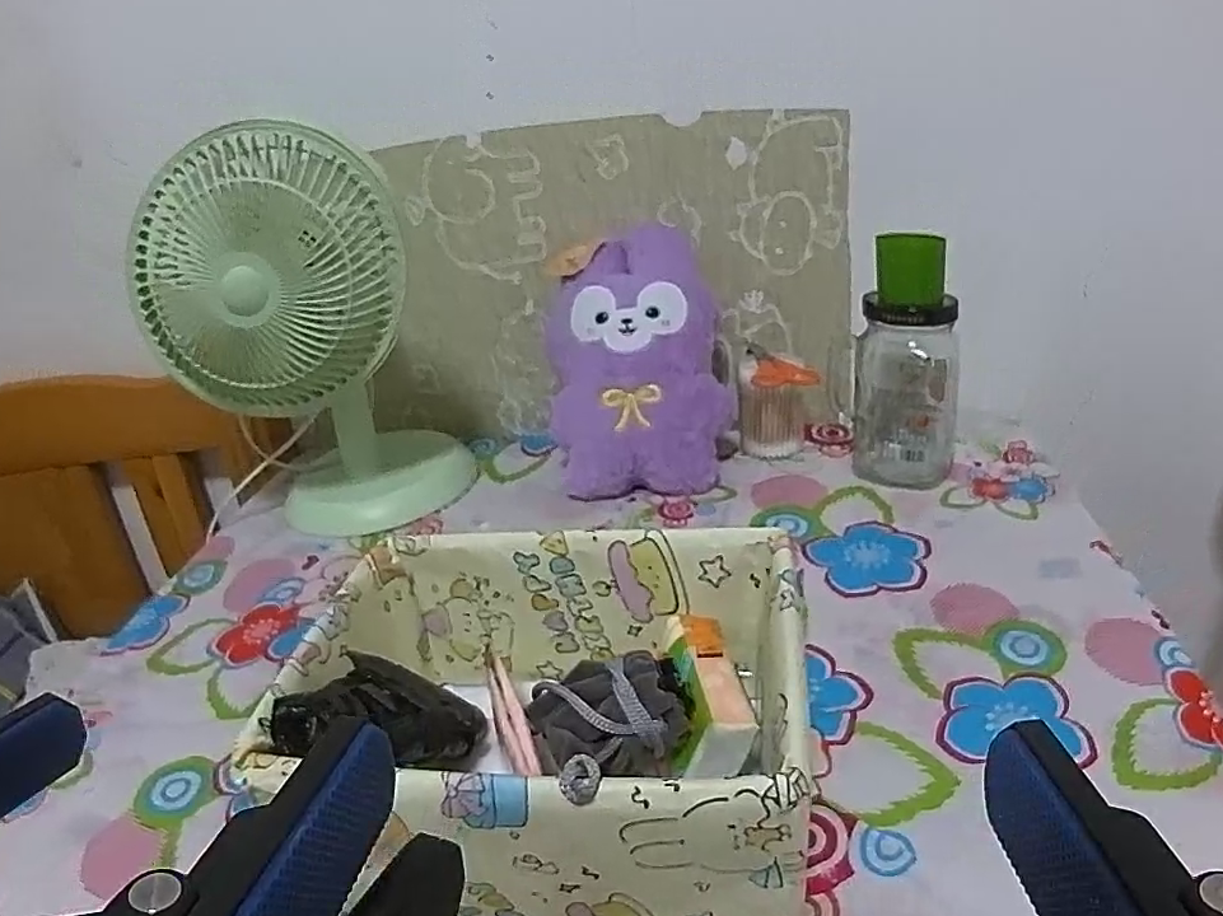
- Grasp planning: width of the purple plush @ column 640, row 412? I need it in cm.
- 12.7 cm.
- Find the distance between the purple plush @ column 640, row 412 and the camera. I need it in cm.
- 57.5 cm.
- How far back from the lens is the green-lidded jar @ column 909, row 360? I need it in cm.
- 54.1 cm.
